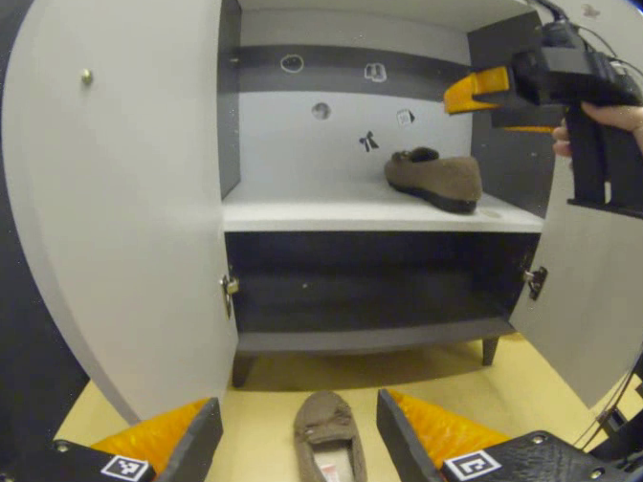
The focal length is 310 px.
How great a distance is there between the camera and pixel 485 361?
0.475m

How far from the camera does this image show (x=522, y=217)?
38.1 cm

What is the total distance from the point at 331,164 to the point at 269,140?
123 mm

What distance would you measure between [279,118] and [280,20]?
232 mm

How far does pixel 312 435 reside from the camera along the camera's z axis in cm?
31.1

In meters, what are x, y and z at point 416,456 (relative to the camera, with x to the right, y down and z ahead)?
(0.035, 0.083, 0.076)

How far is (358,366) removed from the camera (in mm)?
475

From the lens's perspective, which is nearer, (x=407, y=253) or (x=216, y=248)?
(x=216, y=248)

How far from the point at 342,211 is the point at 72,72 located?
1.044 feet

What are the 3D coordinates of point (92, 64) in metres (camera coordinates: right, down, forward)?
(-0.102, -0.095, 0.087)

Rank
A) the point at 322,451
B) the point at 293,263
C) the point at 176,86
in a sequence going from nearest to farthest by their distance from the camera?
the point at 176,86, the point at 322,451, the point at 293,263

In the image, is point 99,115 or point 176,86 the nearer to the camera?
point 99,115

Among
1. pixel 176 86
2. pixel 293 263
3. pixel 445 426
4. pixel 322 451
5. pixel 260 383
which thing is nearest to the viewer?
pixel 445 426

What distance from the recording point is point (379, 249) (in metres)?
0.612

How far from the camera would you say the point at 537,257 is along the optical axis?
37.6cm

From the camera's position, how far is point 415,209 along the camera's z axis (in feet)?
1.275

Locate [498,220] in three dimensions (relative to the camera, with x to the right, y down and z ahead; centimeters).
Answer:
(23.9, -3.2, 36.0)

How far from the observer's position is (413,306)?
47.4 cm

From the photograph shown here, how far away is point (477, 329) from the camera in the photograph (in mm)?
410

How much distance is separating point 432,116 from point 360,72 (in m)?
0.168

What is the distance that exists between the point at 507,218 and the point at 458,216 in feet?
0.298

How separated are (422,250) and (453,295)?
14.8cm

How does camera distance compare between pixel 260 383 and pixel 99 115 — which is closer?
pixel 99 115
